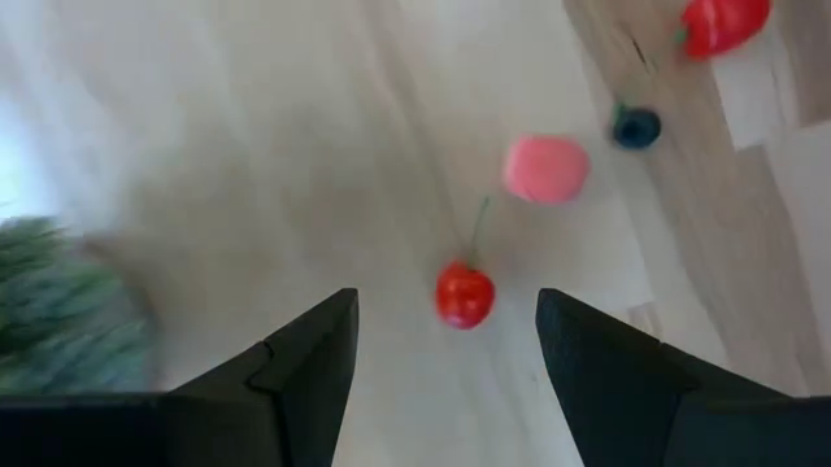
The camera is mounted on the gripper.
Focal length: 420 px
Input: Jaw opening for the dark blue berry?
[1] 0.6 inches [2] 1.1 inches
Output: 1
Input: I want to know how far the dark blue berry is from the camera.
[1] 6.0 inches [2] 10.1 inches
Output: 1
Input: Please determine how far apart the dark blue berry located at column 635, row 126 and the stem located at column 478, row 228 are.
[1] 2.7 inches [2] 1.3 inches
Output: 1
